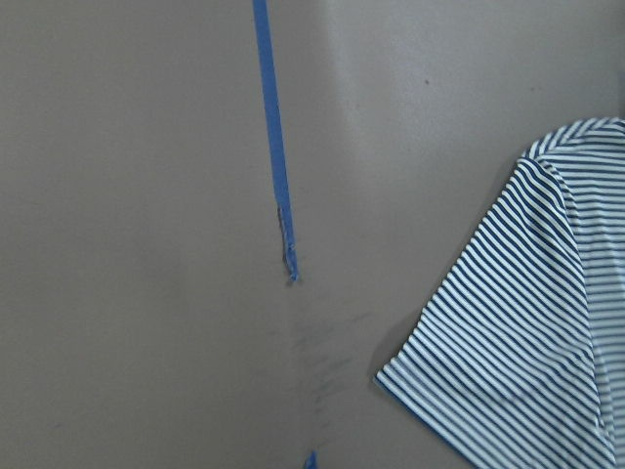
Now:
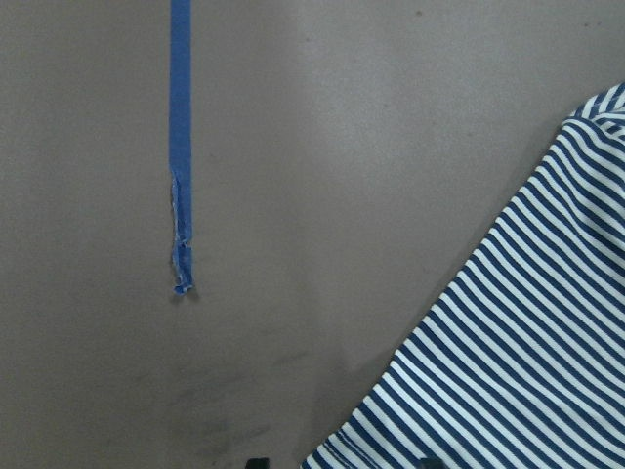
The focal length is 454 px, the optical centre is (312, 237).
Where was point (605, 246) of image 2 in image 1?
[542, 241]
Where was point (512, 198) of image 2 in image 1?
[487, 212]
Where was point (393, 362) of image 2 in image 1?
[422, 316]
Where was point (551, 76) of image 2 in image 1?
[511, 128]
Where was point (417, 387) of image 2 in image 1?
[436, 330]
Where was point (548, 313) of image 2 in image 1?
[508, 282]
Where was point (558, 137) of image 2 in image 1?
[514, 171]
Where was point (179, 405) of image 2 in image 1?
[298, 348]
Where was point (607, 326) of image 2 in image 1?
[542, 289]
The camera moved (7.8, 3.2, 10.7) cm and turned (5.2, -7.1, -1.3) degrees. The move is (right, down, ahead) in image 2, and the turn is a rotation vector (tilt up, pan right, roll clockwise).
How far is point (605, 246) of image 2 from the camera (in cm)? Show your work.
Match in image 1: (542, 241)
Lens distortion: small
With the camera's turn undone = (542, 241) rotated by (-5.2, 7.1, 1.3) degrees = (619, 291)
Shift in y = 291 - 246 = 45 px
Pixels from centre = 291 - 237 = 54 px
Depth = (focal length · move down - pixels from centre · move ahead) / shift = (454 · 3.2 - 54 · 10.7) / 45 = (1452.8 - 577.8) / 45 = 875 / 45 = 19.4 cm
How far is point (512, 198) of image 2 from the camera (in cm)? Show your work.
Match in image 1: (487, 212)
Lens distortion: small
With the camera's turn undone = (487, 212) rotated by (-5.2, 7.1, 1.3) degrees = (555, 258)
Shift in y = 258 - 198 = 60 px
Pixels from centre = 258 - 237 = 21 px
Depth = (focal length · move down - pixels from centre · move ahead) / shift = (454 · 3.2 - 21 · 10.7) / 60 = (1452.8 - 224.7) / 60 = 1228.1 / 60 = 20.5 cm
